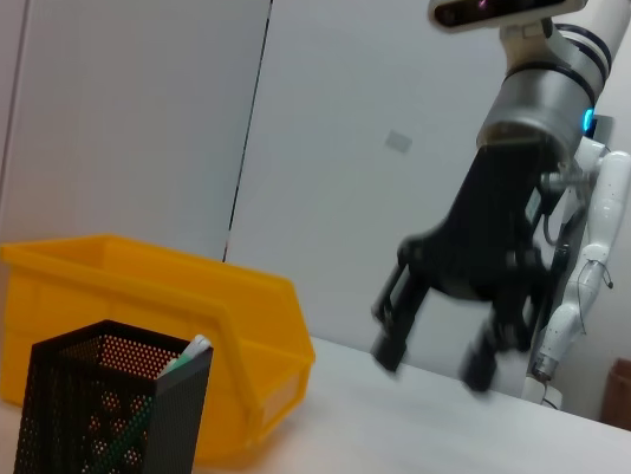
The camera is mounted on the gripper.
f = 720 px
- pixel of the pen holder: <105, 430>
